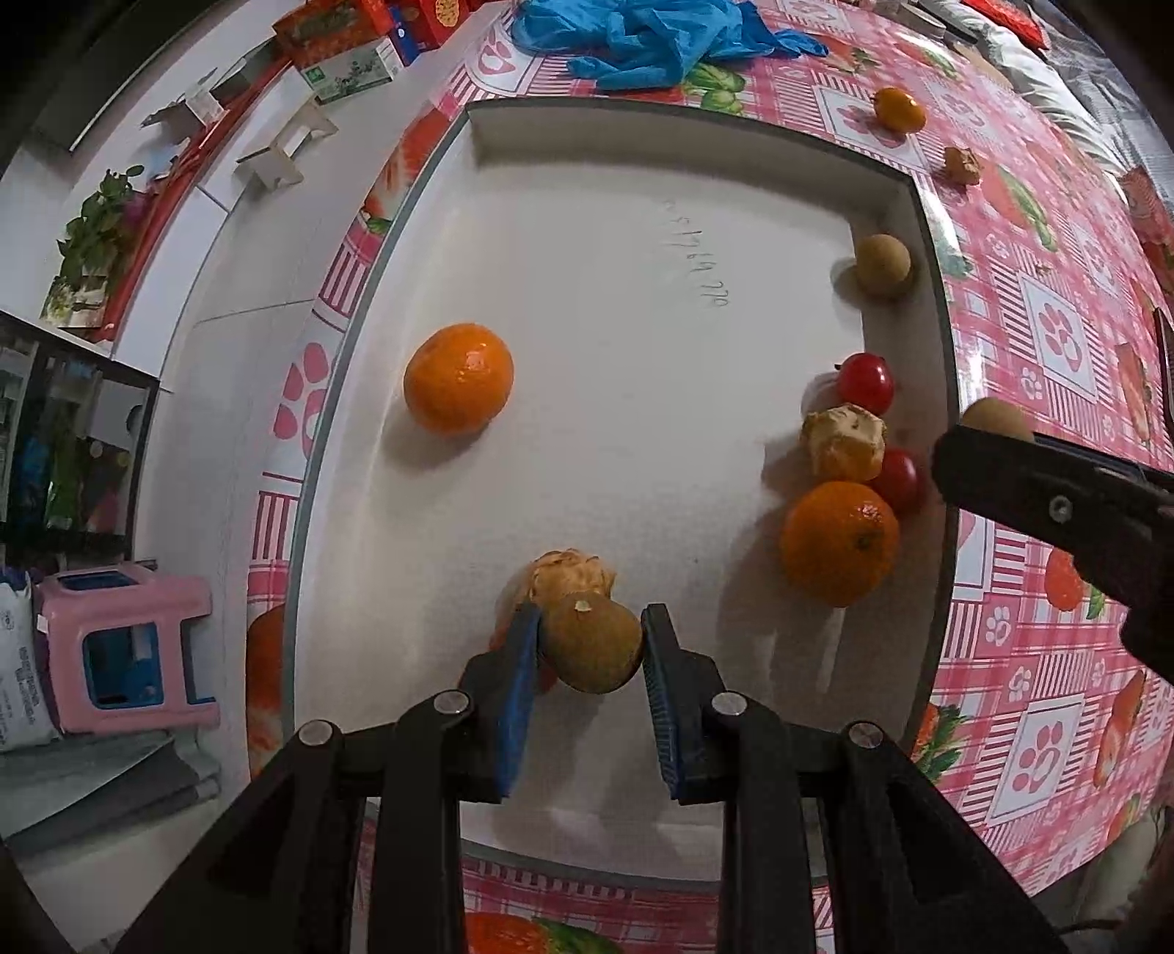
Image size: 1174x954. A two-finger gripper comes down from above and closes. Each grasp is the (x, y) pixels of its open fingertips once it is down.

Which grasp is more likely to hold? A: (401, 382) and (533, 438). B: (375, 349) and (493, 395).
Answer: A

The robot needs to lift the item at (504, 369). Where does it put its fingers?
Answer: [[410, 451], [533, 333]]

